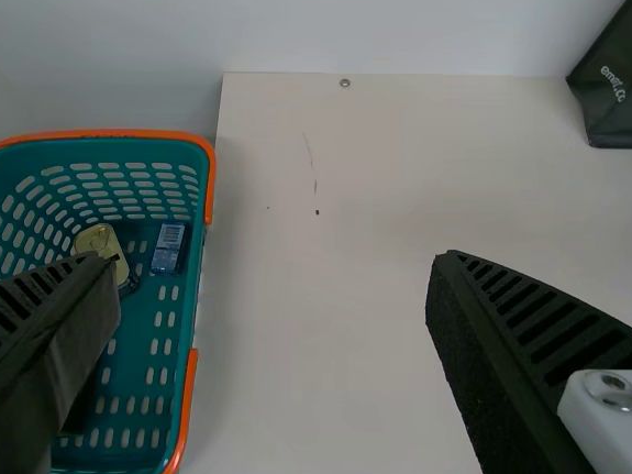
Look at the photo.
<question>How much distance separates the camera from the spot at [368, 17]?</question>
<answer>Somewhere near 524 mm.</answer>
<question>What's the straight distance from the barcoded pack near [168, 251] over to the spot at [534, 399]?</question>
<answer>584 mm</answer>
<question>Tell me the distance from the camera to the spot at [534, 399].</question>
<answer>I'd say 71 mm.</answer>
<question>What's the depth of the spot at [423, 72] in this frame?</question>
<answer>It's about 602 mm away.</answer>
